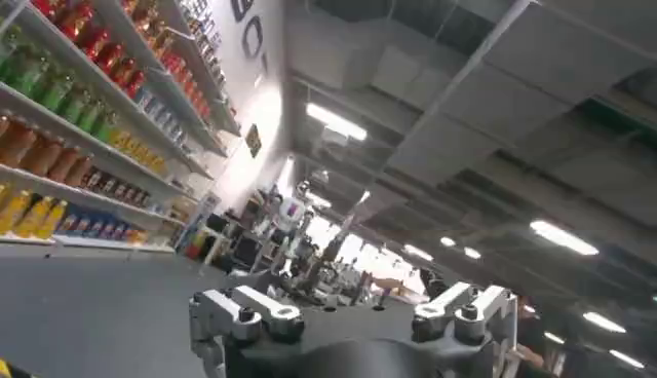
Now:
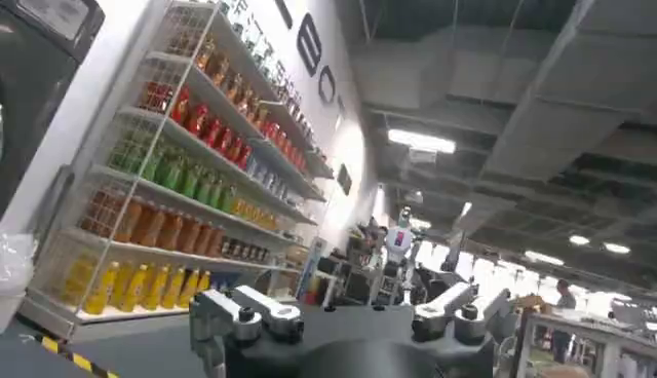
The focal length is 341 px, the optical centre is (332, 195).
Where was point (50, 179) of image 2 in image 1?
out of view
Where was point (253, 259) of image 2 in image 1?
[128, 199]
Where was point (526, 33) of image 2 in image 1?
[446, 48]
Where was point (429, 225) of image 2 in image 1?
[329, 205]
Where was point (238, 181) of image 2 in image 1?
[123, 109]
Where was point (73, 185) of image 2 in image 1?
out of view
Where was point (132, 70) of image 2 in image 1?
out of view
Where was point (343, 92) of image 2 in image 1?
[269, 51]
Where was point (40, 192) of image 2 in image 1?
out of view
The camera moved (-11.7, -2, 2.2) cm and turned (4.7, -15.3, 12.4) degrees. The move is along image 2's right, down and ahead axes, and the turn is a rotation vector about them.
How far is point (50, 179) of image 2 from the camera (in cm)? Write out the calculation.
Same point in image 1: out of view, so can't triangulate
Depth ≈ 147.4 cm
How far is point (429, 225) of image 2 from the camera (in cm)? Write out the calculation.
Same point in image 1: (329, 205)
Lens distortion: small
With the camera's turn undone = (329, 205) rotated by (-4.7, 15.3, -12.4) degrees = (427, 224)
Parallax in x = 427 − 429 = -2 px, too small to triangulate
Depth ≈ 826.9 cm
